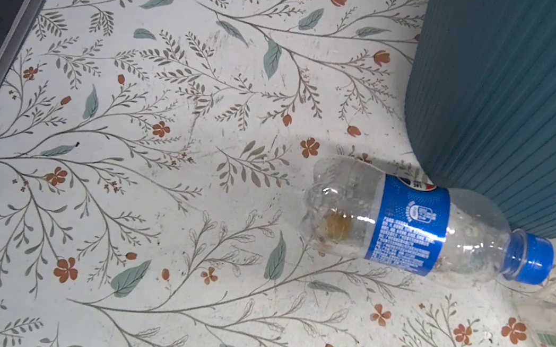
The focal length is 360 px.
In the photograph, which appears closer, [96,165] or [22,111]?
[96,165]

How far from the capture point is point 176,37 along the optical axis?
35.8 centimetres

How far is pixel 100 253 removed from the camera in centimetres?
28.2

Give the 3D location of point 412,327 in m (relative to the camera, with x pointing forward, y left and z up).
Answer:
(0.237, -0.096, -0.102)

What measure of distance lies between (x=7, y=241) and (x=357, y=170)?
10.84 inches

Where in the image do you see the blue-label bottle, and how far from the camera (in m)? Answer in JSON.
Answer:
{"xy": [408, 225], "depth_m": 0.207}

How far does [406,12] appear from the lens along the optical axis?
1.138 ft

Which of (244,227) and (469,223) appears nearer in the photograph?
(469,223)

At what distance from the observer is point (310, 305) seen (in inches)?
9.83

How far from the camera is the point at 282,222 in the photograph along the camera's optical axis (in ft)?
0.908

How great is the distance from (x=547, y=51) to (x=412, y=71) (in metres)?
0.142

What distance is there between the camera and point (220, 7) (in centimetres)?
36.8

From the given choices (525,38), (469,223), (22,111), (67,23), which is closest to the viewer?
(525,38)

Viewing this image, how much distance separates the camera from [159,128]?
1.053 ft

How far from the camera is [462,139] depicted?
0.219 meters

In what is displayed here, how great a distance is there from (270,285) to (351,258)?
6.3 centimetres

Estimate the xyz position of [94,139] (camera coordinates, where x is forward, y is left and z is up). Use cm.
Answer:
(32.3, 15.5, 2.5)

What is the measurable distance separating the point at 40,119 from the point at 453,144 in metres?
0.339
